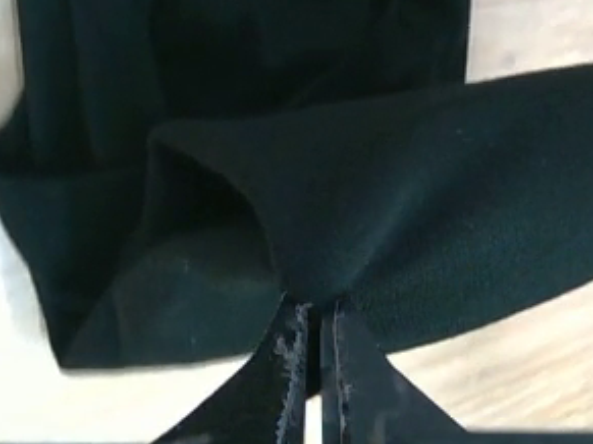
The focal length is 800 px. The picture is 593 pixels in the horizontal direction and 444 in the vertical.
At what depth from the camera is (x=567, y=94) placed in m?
0.181

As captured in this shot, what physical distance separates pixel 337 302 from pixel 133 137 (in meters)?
0.147

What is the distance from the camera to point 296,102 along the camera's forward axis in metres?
0.292

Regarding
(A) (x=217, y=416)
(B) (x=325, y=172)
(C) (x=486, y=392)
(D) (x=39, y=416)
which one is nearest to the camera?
(A) (x=217, y=416)

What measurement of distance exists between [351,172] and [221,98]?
130mm

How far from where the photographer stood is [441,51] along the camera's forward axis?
31.7 cm

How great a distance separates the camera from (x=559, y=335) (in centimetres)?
41.5

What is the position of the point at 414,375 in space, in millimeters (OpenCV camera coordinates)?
(55, 72, 372)

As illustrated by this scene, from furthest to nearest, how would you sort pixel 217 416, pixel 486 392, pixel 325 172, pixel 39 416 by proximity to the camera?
pixel 486 392 → pixel 39 416 → pixel 325 172 → pixel 217 416

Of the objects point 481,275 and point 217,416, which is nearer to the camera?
point 217,416

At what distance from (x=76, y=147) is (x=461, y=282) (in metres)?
0.148

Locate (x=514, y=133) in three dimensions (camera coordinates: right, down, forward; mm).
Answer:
(48, -19, 173)

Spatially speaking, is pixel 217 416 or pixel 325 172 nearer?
pixel 217 416

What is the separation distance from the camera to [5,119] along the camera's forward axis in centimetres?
25.3

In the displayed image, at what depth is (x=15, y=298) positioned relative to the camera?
0.271 metres

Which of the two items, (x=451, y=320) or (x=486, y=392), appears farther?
(x=486, y=392)

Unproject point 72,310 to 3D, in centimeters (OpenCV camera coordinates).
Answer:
(-7.5, 3.0, 27.3)

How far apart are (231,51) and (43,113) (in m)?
0.067

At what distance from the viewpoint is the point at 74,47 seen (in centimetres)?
25.3

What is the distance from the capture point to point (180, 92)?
276 mm

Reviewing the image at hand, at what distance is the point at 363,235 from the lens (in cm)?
15.3

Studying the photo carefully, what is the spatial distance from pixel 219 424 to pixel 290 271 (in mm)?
61

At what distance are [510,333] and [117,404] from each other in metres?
0.198
